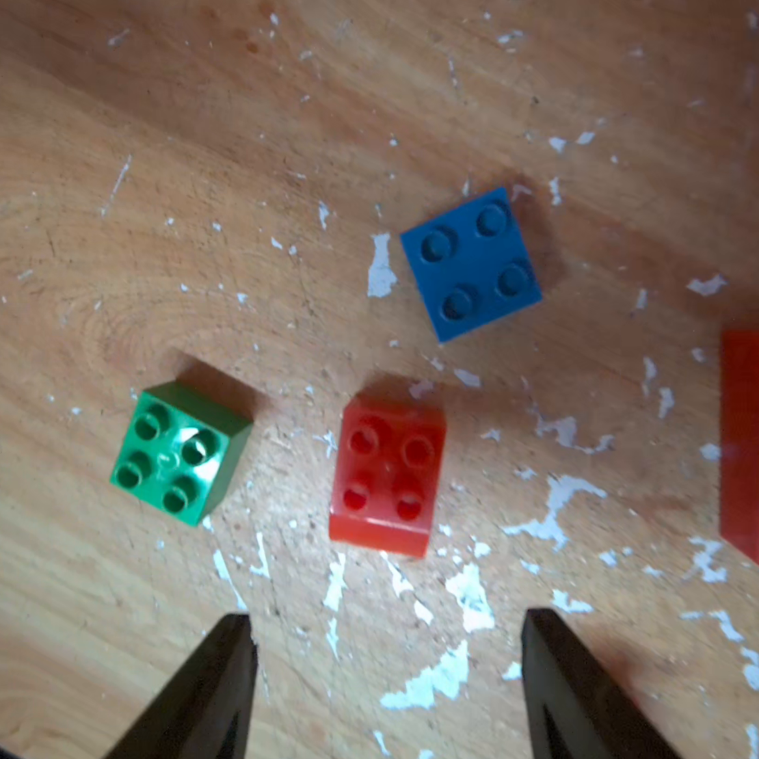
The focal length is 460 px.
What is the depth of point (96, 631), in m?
0.178
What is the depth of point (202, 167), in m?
0.154
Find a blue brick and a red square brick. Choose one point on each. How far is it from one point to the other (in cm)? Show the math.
Blue brick: at (472, 263), depth ≈ 13.1 cm
Red square brick: at (390, 472), depth ≈ 14.0 cm
Offset across the image ≈ 6.2 cm
Depth offset = 14.0 - 13.1 = 0.9 cm
Straight-line distance = √(offset across the image² + depth offset²) = √(6.2² + 0.9²) = 6.3 cm
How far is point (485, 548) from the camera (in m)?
0.161
